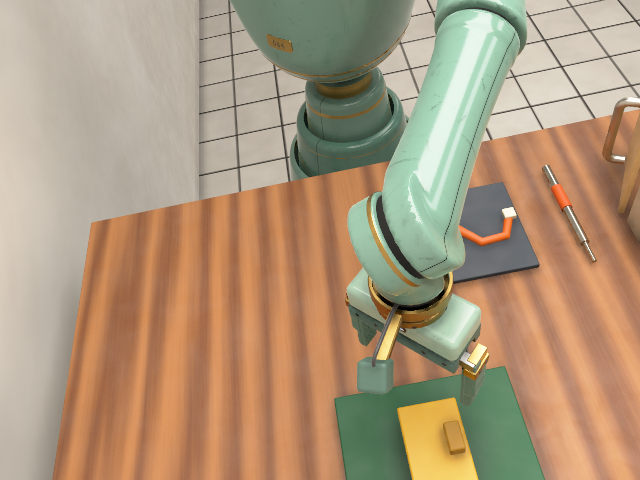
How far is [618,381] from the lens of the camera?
0.669 meters

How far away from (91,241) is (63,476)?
359 mm

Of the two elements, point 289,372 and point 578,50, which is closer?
point 289,372

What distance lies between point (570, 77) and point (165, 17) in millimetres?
1506

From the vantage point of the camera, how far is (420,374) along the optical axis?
2.335 ft

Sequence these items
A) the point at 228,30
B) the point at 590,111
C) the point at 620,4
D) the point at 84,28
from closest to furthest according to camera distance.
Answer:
the point at 84,28 < the point at 590,111 < the point at 620,4 < the point at 228,30

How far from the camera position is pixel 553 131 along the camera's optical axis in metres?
0.918

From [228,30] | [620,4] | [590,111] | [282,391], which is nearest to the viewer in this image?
[282,391]

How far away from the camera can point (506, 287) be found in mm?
765

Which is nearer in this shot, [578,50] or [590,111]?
[590,111]

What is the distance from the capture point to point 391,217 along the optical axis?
41.9 centimetres

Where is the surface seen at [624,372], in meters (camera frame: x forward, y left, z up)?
(0.674, -0.339, -0.147)

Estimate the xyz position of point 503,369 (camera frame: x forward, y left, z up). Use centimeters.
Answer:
(69.1, -20.9, -14.7)

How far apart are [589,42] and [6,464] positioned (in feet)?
7.808

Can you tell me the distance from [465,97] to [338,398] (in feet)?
1.271

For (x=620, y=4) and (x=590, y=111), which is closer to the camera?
(x=590, y=111)

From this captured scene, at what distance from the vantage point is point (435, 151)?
444 millimetres

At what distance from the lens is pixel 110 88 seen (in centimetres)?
147.2

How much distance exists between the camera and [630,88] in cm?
215.8

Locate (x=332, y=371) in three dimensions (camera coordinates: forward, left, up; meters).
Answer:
(0.732, -0.015, -0.159)

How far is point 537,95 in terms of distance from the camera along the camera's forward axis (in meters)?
2.213

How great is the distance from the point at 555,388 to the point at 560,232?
0.224 meters

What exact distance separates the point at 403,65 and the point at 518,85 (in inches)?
18.19
